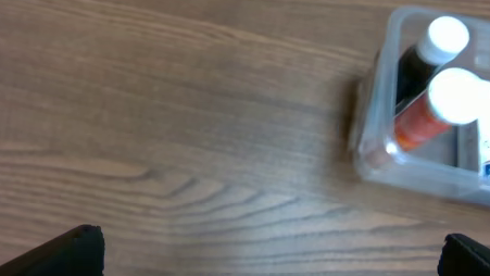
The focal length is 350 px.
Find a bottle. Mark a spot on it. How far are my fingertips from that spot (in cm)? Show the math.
Where the fingertips would meet: pixel (267, 246), depth ≈ 9.5 cm
Bottle: pixel (456, 99), depth ≈ 20.5 cm
Forward = object depth - fingertip depth = 20.5 - 9.5 = 11.0 cm
Right of the fingertips ≈ 11.0 cm
Down from the fingertips ≈ -4.7 cm
Total distance = √(forward² + right² + down²) = √(11.0² + 11.0² + (-4.7)²) = 16.3 cm
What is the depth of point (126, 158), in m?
0.312
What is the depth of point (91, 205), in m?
0.295
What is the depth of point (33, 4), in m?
0.353
